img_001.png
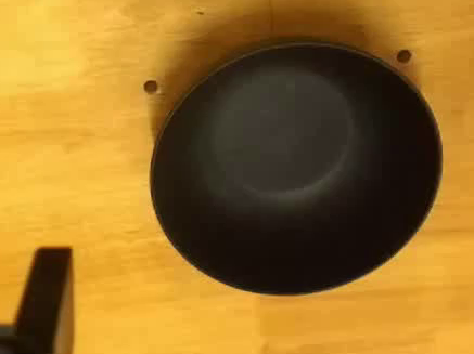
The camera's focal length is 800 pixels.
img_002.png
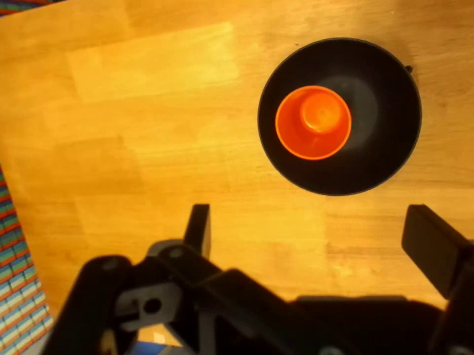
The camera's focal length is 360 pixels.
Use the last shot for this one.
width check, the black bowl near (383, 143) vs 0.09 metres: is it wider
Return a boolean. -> true
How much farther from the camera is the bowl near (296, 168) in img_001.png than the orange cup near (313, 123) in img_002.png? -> 0.080 metres
